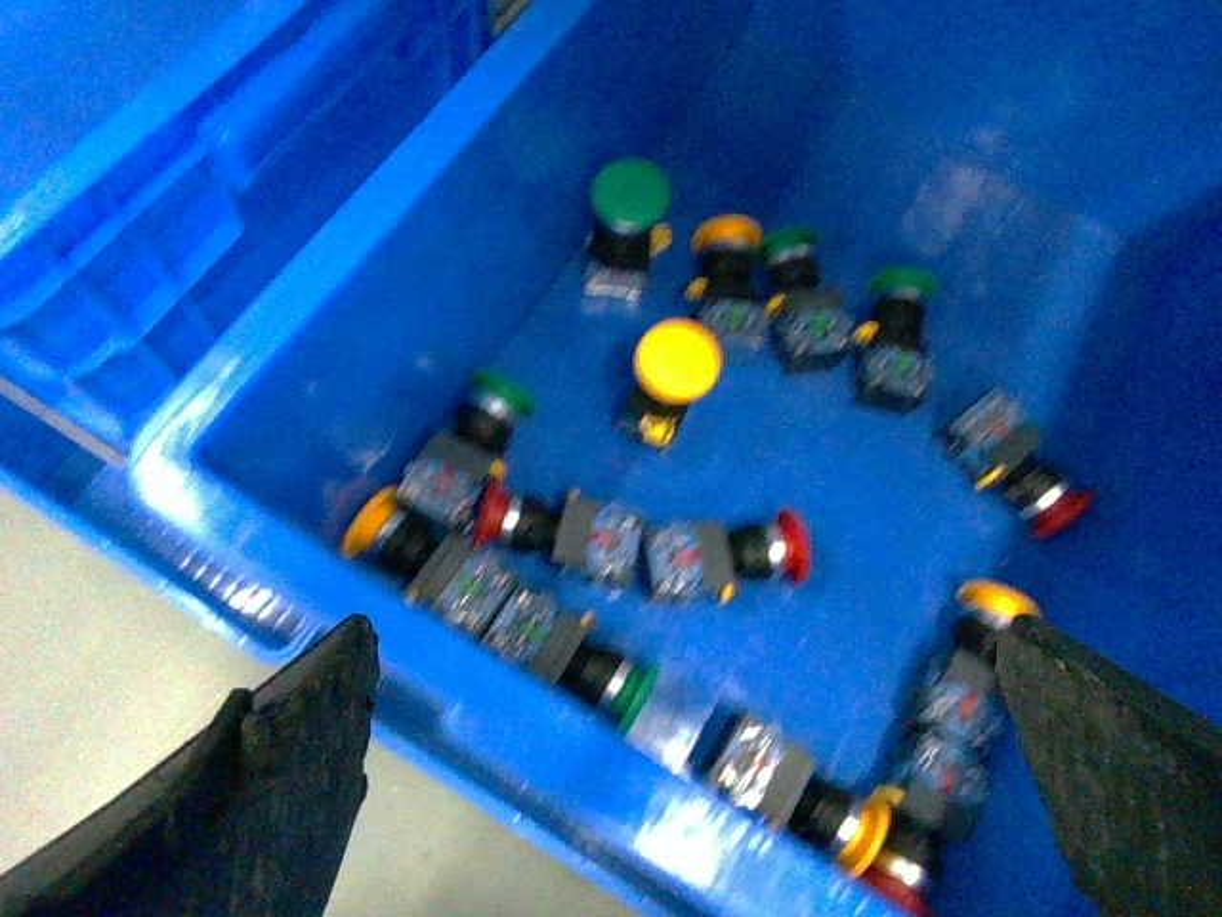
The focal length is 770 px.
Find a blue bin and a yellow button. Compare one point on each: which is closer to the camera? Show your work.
Blue bin: pixel (1028, 153), depth ~ 46.4 cm
Yellow button: pixel (676, 363), depth ~ 33.8 cm
Comparison: 33.8 < 46.4
Answer: yellow button
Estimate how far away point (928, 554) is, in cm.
37.6
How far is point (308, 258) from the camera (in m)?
0.206
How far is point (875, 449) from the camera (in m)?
0.393
